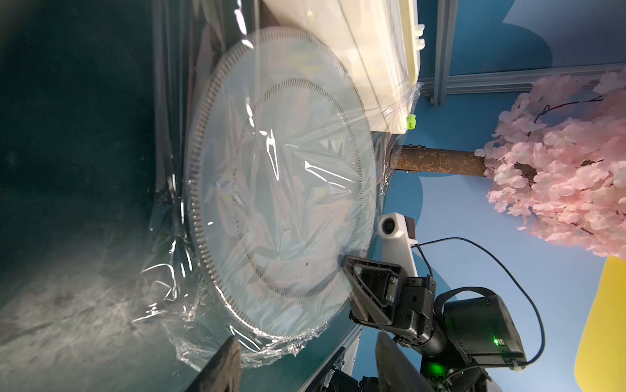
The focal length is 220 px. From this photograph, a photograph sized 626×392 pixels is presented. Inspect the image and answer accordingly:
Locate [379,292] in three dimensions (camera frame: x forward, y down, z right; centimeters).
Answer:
(23.6, 8.6, 7.5)

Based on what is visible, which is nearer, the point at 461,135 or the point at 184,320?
the point at 184,320

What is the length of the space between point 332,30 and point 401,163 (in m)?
0.459

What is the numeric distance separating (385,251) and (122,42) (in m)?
0.292

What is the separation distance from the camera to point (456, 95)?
2.115 feet

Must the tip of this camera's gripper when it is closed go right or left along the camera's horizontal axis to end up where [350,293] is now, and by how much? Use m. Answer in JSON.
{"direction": "right", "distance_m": 0.048}

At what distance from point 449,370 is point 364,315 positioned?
13.4 centimetres

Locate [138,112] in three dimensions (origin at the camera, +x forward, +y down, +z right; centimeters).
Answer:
(10.7, -4.4, -8.4)

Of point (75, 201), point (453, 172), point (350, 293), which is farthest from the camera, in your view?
point (453, 172)

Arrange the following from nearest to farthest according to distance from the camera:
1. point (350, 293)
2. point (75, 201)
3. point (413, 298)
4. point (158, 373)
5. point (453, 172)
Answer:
point (75, 201), point (158, 373), point (413, 298), point (350, 293), point (453, 172)

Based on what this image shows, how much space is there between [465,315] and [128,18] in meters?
0.351

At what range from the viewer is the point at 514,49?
0.514m

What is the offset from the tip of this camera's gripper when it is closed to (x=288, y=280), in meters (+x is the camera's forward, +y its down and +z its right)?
(0.105, 0.012, -0.020)

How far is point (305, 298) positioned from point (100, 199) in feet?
0.576

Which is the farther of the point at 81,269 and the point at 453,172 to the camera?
the point at 453,172

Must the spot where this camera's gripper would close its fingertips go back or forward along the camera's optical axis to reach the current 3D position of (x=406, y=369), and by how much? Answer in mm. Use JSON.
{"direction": "back", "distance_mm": 24}

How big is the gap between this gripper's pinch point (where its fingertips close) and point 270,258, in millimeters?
87

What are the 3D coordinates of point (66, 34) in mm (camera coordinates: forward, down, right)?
(83, -62, -93)

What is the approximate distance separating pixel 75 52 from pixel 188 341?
166mm

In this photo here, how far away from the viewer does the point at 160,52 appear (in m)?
0.110

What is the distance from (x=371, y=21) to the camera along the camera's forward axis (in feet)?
0.492

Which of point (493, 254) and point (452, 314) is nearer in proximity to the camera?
point (452, 314)

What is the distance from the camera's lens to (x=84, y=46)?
0.088 m

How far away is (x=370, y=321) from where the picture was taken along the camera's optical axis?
0.230m

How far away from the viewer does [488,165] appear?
1.535 feet

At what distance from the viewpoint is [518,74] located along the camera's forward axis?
0.564 m

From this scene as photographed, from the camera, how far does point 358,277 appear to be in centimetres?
23.7
